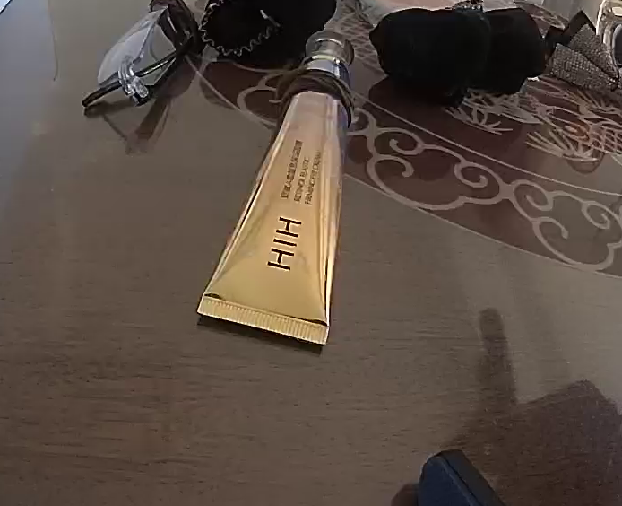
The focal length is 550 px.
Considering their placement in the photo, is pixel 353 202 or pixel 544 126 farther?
pixel 544 126

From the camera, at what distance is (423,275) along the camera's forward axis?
0.538ft

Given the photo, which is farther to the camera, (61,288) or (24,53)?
(24,53)

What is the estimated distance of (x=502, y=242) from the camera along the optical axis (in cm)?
18.2

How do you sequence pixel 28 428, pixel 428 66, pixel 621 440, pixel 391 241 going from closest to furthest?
pixel 28 428, pixel 621 440, pixel 391 241, pixel 428 66

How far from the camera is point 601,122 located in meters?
0.272

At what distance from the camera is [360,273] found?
160 mm

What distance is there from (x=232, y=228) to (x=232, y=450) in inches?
2.79

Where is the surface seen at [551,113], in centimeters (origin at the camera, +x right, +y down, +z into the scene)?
(12.8, -7.2, 26.3)

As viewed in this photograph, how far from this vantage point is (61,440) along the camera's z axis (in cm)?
10.9

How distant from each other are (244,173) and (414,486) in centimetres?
11.3

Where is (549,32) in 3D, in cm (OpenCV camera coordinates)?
(16.1, -14.1, 31.6)

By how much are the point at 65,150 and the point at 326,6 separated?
0.434 ft

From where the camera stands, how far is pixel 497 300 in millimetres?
163

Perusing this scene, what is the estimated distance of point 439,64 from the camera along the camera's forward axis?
21.7 centimetres

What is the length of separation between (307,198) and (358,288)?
2.9 centimetres

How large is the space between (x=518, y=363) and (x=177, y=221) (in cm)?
10.9

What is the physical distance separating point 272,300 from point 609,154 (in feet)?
0.670

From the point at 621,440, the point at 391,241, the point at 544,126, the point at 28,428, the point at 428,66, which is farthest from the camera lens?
the point at 544,126

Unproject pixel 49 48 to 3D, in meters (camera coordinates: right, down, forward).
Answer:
(-0.122, -0.103, 0.235)

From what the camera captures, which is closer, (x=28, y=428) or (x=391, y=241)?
(x=28, y=428)

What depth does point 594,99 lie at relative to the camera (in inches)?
11.54

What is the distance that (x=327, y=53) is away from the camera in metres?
0.207
